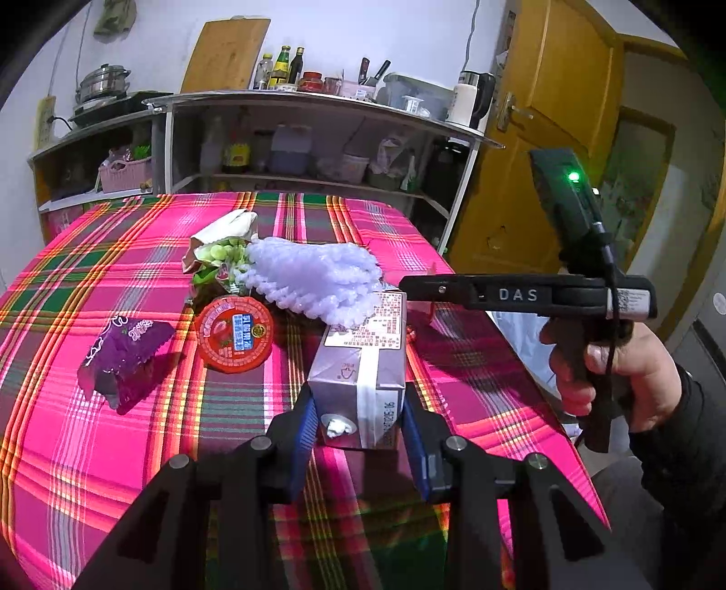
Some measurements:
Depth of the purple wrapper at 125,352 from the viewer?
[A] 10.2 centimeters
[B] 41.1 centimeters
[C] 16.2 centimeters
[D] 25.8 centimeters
[A]
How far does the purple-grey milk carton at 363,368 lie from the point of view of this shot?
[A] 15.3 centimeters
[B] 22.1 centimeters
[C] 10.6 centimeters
[C]
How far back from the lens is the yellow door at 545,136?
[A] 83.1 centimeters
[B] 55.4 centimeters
[A]
